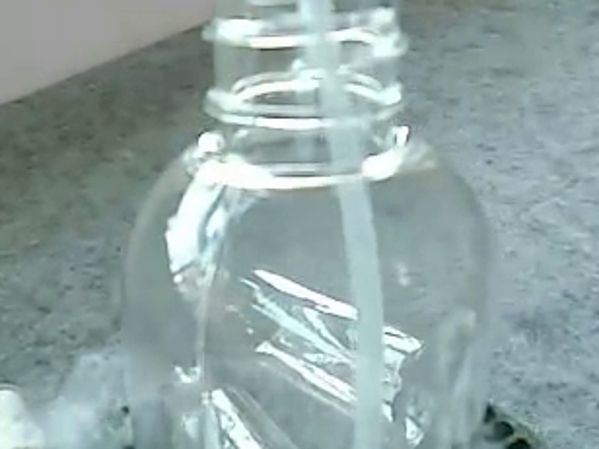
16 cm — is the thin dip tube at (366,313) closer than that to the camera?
yes
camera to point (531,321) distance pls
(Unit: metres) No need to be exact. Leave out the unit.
0.33
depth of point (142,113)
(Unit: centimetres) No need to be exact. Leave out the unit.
50
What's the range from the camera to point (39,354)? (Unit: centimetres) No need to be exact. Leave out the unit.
32
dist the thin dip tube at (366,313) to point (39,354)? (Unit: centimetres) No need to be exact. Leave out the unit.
25
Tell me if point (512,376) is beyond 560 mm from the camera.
no
